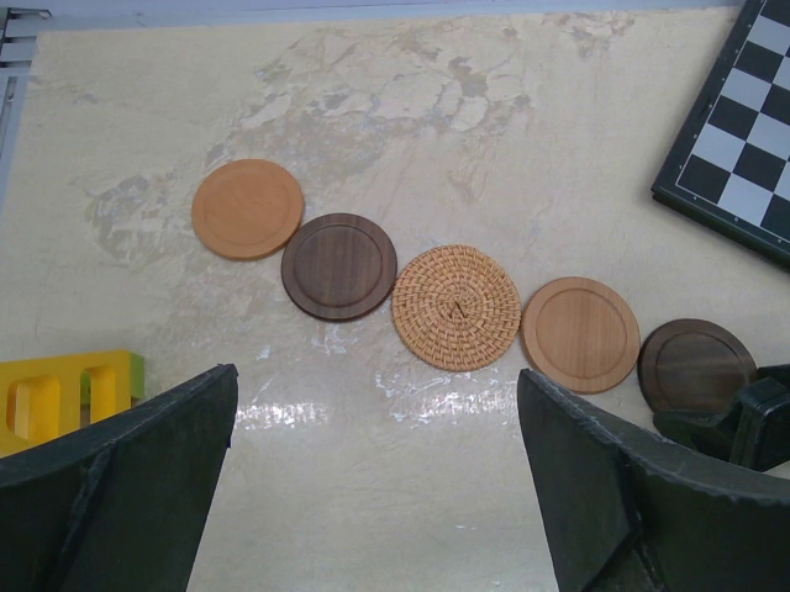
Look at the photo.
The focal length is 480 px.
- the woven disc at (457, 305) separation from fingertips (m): 0.225
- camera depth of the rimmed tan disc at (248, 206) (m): 0.387
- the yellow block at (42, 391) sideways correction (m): 0.182 left
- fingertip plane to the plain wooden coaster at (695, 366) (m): 0.118
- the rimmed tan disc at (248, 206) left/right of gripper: left
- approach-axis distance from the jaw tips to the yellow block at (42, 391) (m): 0.052
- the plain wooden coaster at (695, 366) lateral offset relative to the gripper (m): 0.227 right
